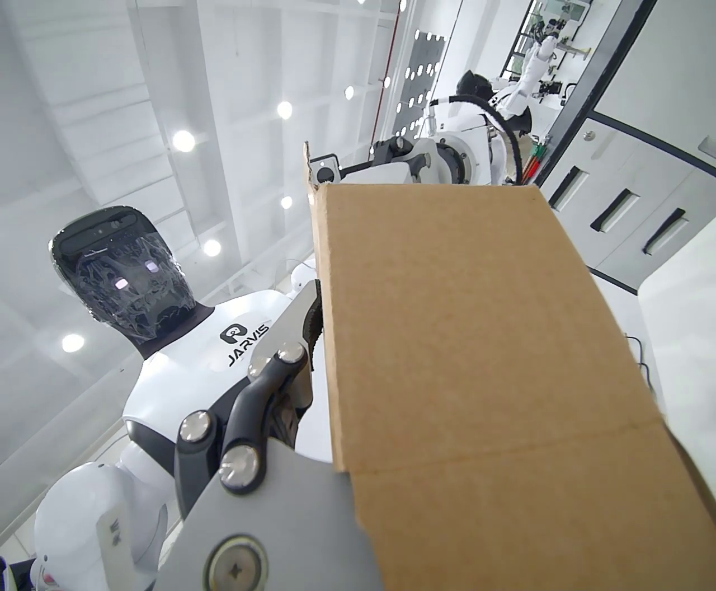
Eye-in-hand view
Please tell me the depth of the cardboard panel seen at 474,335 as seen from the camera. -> 6.5 centimeters
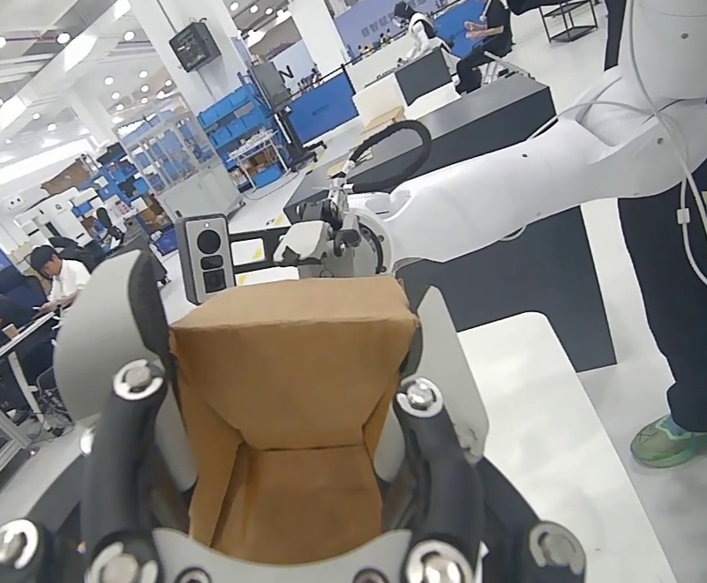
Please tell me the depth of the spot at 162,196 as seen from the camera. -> 516.7 centimeters
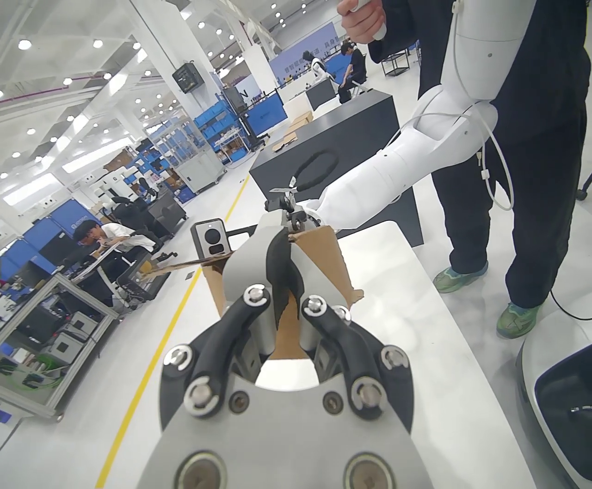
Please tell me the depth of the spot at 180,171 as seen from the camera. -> 496.5 centimeters
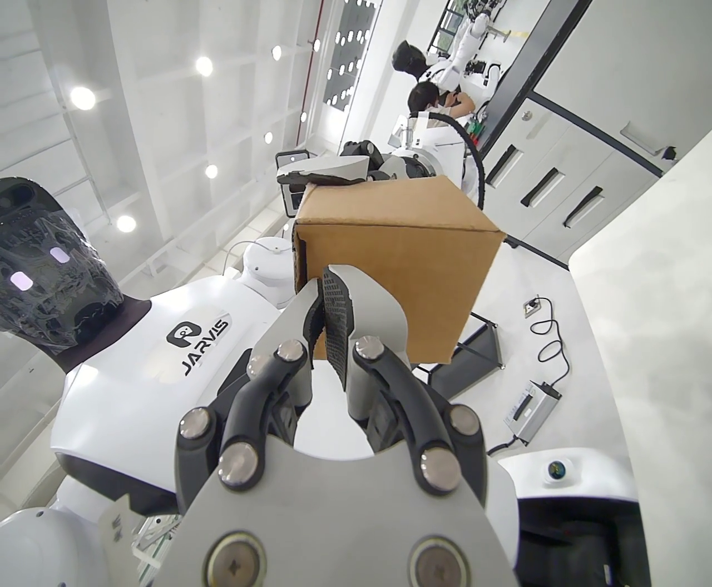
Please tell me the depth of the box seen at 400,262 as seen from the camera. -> 12.1 centimeters
